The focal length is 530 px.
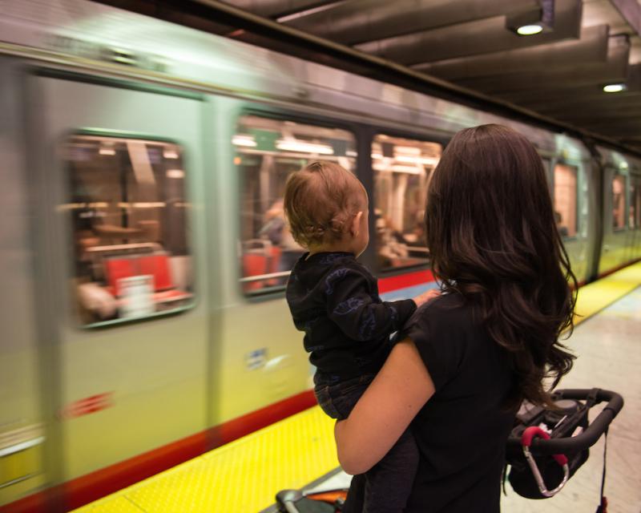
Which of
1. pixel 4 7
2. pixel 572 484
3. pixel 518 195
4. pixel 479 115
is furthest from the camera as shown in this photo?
pixel 479 115

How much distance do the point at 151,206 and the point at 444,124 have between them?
312cm

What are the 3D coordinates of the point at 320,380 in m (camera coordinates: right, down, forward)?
(0.00, 0.32, 1.37)

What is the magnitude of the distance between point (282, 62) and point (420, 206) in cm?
192

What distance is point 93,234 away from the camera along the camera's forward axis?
2.42 meters

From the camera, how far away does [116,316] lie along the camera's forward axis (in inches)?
99.0

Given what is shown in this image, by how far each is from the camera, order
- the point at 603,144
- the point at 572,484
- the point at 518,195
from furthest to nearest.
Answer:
the point at 603,144 → the point at 572,484 → the point at 518,195

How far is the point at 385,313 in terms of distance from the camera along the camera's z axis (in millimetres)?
1281

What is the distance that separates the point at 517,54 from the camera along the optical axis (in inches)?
262

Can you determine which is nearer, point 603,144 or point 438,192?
point 438,192

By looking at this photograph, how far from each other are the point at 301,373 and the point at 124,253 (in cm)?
150

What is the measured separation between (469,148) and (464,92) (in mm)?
8209

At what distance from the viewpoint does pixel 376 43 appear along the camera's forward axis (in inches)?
262

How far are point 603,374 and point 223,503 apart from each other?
355 cm

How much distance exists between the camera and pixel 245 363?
316 cm

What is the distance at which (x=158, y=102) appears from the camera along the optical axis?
2654mm

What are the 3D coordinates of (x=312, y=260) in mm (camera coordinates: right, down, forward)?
(-20, 9, 1378)

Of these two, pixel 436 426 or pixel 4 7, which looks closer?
pixel 436 426

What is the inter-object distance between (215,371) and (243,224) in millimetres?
854

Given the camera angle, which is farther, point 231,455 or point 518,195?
point 231,455

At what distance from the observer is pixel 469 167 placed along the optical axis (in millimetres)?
1068

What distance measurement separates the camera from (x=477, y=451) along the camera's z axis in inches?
46.1

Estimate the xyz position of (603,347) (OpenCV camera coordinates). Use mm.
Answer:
(2884, 926, 5379)
